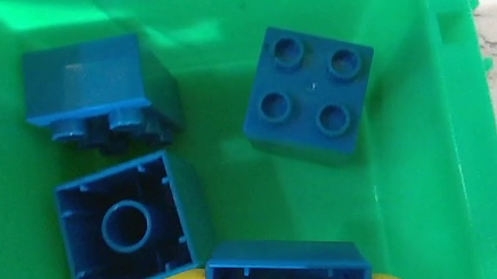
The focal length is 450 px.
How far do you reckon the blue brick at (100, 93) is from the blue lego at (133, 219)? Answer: A straight line from the blue brick at (100, 93) to the blue lego at (133, 219) would be 3.6 cm long.
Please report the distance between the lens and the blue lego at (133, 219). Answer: Judging by eye, the blue lego at (133, 219) is 12.7 cm from the camera.
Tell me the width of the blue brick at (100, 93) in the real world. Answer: To grasp the blue brick at (100, 93), the gripper must open about 4.8 cm.
